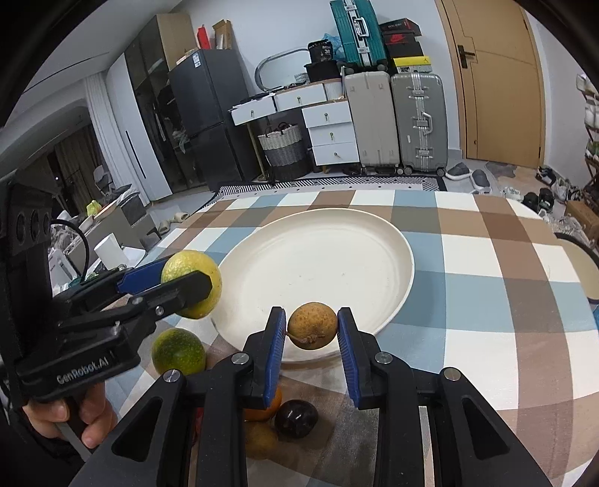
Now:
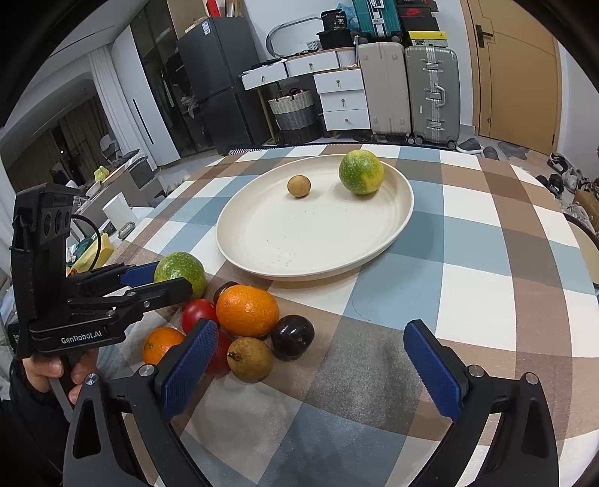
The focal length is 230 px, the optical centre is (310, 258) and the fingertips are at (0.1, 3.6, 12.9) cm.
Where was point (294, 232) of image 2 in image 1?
[290, 301]
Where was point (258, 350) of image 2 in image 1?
[263, 435]
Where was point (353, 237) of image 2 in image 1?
[353, 307]
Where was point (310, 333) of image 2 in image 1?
[314, 417]
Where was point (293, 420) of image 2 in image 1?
out of view
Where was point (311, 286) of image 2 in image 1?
[314, 366]
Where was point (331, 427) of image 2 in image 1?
out of view
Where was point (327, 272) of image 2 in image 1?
[329, 354]
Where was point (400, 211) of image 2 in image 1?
[400, 274]
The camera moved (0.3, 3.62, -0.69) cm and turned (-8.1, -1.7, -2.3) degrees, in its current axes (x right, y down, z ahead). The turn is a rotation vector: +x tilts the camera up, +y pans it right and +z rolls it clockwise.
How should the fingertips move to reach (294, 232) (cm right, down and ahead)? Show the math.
In image 1: (290, 301)
Lens distortion: small
Corrected for the turn = (290, 301) rotated by (8.1, 1.7, 2.3) degrees = (296, 267)
Parallax in y = 267 - 232 = 35 px
Pixels from centre = 267 - 258 = 9 px
Depth = (focal length * move down - pixels from centre * move ahead) / parallax = (230 * 3.62 - 9 * (-0.69)) / 35 = (832.6 - (-6.21)) / 35 = 838.81 / 35 = 24.0 cm
Right of the camera = (x - centre x) * depth / focal length = (294 - 310) * 24.0 / 230 = -1.7 cm
Down from the camera = (y - centre y) * depth / focal length = (232 - 258) * 24.0 / 230 = -2.7 cm
From the fingertips = (right, down, depth) - fingertips = (-1.7, -2.7, 24.0) - (0.1, 3.6, 12.9) = (-1.8, -6.3, 11.1) cm
Would the fingertips close on that exact spot? no
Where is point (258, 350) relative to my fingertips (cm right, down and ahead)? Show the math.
In image 1: (263, 435)
Lens distortion: too large to triangulate
Estimated depth: about 13.2 cm
Right of the camera: about -3.3 cm
Down from the camera: about 5.7 cm
From the fingertips = (right, down, depth) - fingertips = (-3.3, 5.7, 13.2) - (0.1, 3.6, 12.9) = (-3.4, 2.1, 0.3) cm
Would the fingertips close on that exact spot? no
